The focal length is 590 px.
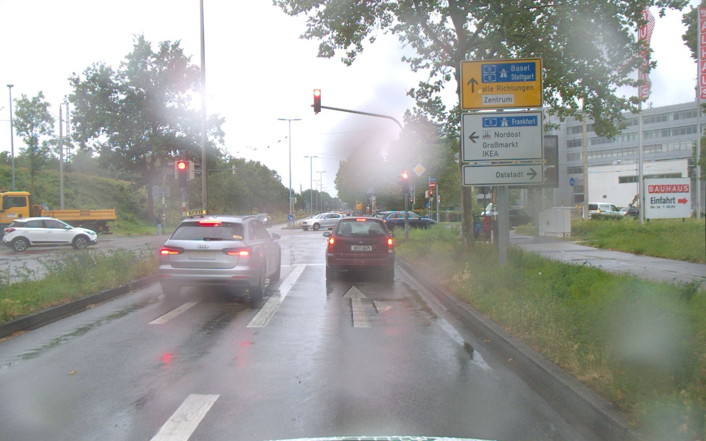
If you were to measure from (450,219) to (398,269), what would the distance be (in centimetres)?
302

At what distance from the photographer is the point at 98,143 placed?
70846mm

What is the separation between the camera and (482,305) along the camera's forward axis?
9000mm

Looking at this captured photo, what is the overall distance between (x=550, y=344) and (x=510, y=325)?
1229mm

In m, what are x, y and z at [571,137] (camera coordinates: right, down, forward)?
(5.05, -1.79, 14.07)

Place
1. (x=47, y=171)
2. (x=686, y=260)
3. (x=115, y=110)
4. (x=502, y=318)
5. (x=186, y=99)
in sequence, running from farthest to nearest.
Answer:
1. (x=186, y=99)
2. (x=115, y=110)
3. (x=47, y=171)
4. (x=686, y=260)
5. (x=502, y=318)

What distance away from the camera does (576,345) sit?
18.0 ft

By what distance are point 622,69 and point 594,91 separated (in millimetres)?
734

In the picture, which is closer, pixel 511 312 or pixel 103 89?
pixel 511 312

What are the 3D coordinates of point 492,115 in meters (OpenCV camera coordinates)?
(3.24, -2.33, 14.39)

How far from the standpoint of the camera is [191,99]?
75453 mm

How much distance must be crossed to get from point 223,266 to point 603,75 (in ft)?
31.5

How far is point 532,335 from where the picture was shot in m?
6.91

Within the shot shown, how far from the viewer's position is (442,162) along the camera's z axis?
14.6 metres

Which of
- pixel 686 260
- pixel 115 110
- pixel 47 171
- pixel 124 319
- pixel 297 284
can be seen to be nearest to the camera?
pixel 124 319

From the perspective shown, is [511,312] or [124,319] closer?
[511,312]

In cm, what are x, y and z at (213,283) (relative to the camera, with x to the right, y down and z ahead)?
(-250, 110, 1019)

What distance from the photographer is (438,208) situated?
14675mm

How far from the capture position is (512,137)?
14363mm

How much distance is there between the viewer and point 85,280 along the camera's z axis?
10979mm

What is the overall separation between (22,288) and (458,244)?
30.5 feet

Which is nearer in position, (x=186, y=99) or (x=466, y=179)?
(x=466, y=179)

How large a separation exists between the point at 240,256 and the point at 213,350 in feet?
5.26
